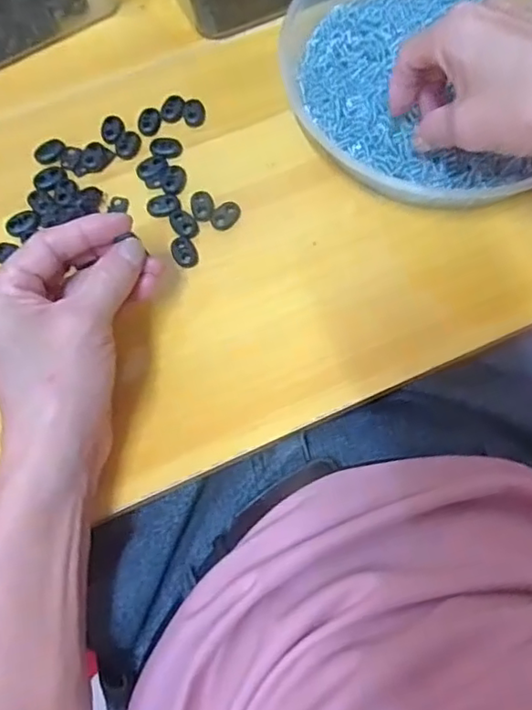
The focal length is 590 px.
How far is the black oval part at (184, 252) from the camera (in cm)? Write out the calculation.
Edge pixels: (184, 236), (184, 268)
Real span ≈ 2.1 cm
Span in pixels = 268 − 236 = 32 px
Depth = focal length × real span / span in pixels = 590 × 2.1 / 32 = 38.7 cm
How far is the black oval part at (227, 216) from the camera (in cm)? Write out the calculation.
Edge pixels: (211, 217), (240, 217)
Real span ≈ 2.0 cm
Span in pixels = 240 − 211 = 29 px
Depth = focal length × real span / span in pixels = 590 × 2.0 / 29 = 40.7 cm
